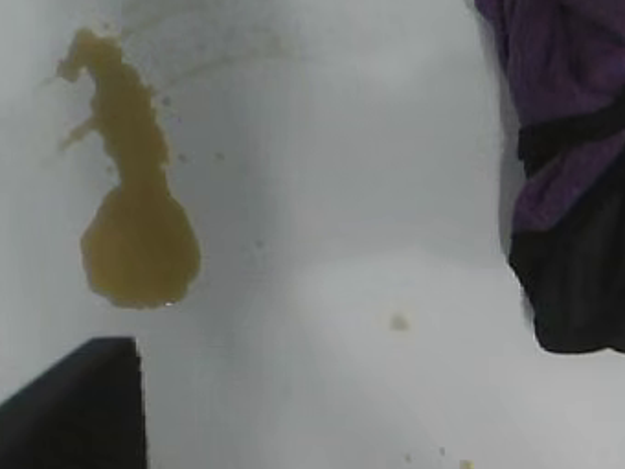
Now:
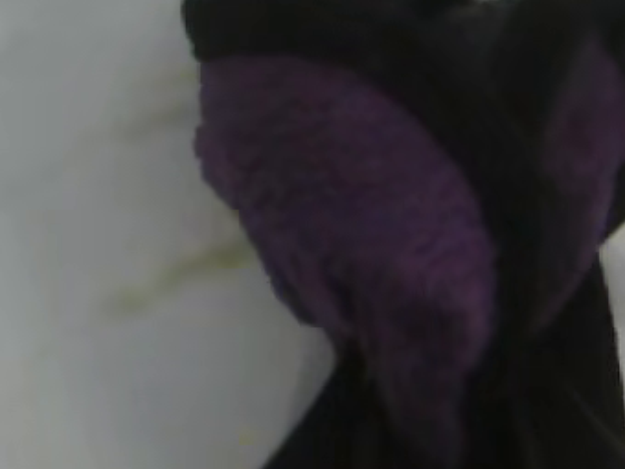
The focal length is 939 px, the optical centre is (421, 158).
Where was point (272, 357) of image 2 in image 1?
[105, 161]
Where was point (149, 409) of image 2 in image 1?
[63, 195]
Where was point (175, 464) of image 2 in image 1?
[77, 216]
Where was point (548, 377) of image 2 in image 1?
on the gripper
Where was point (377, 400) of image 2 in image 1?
on the gripper
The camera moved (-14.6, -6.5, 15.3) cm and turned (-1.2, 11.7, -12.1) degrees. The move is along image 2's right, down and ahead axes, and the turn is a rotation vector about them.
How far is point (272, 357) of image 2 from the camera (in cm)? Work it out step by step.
Same point in image 1: (105, 161)
Lens distortion: small
With the camera's turn undone = (105, 161) rotated by (1.2, -11.7, 12.1) degrees = (-117, 46)
Shift in x = -117 - 272 = -389 px
Pixels from centre = -117 - 421 = -538 px
Depth = (focal length * move right - pixels from centre * move ahead) / shift = (939 * (-14.6) - (-538) * 15.3) / (-389) = (-13709.4 - (-8231.4)) / (-389) = -5478 / (-389) = 14.1 cm
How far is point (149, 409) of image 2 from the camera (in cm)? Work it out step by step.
Same point in image 1: (63, 195)
Lens distortion: small
With the camera's turn undone = (63, 195) rotated by (1.2, -11.7, 12.1) degrees = (-175, 73)
Shift in y = 73 - 409 = -336 px
Pixels from centre = 73 - 158 = -85 px
Depth = (focal length * move down - pixels from centre * move ahead) / shift = (939 * (-6.5) - (-85) * 15.3) / (-336) = (-6103.5 - (-1300.5)) / (-336) = -4803 / (-336) = 14.3 cm
